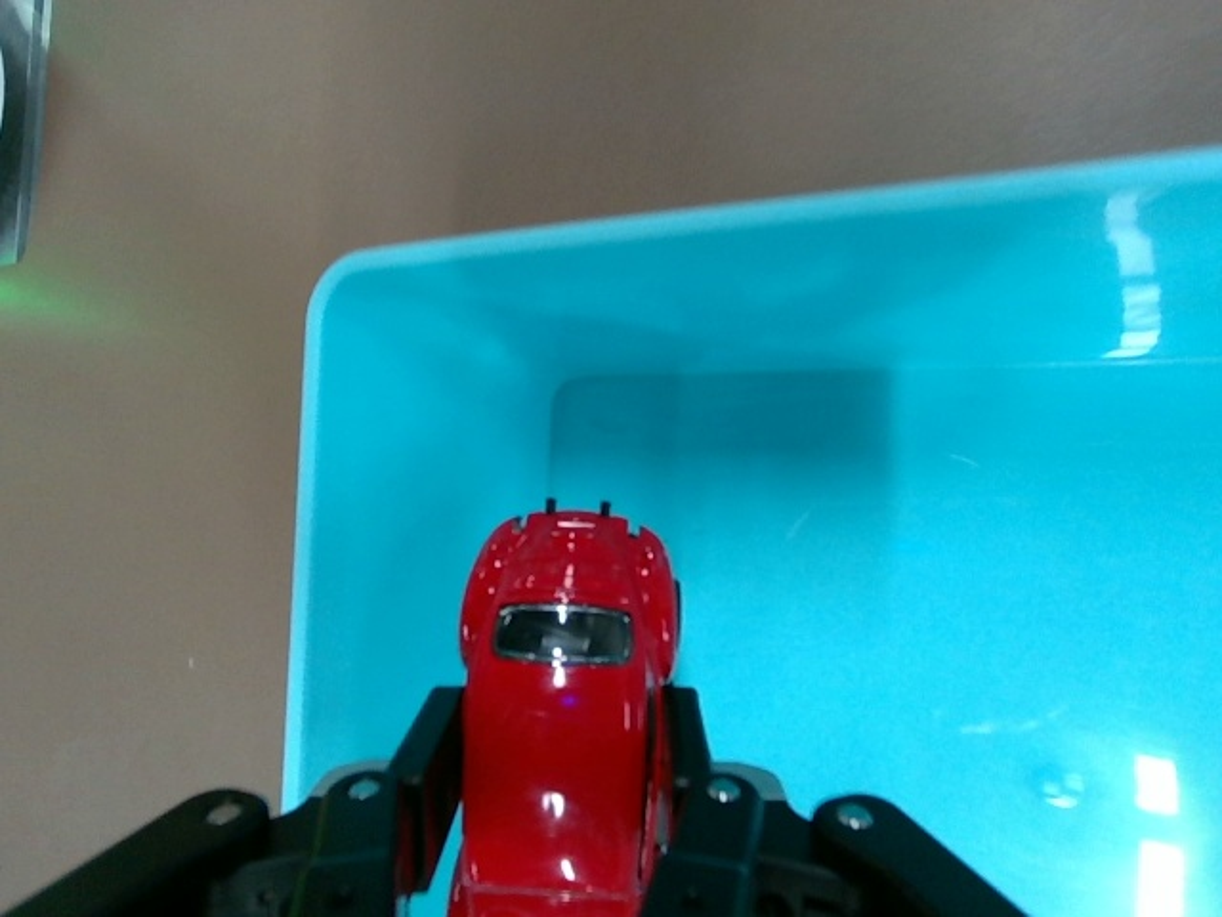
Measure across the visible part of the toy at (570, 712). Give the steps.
Actual size: about 4.0 cm
Edges: (462, 707), (665, 717)
Size in the image = sqrt((665 - 462)^2 + (717 - 707)^2) = 203 px
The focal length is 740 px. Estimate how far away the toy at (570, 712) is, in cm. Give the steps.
Distance from the camera = focal length * actual size / size in the image = 740 * 4.0 / 203 = 14.6 cm
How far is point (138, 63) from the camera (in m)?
0.366
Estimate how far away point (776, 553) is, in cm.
23.3
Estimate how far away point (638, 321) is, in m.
0.199
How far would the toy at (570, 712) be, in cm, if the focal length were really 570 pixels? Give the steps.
Distance from the camera = focal length * actual size / size in the image = 570 * 4.0 / 203 = 11.2 cm
